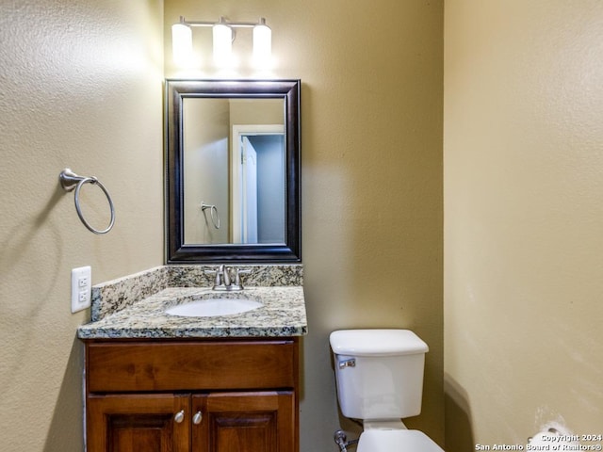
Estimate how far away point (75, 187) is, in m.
0.842
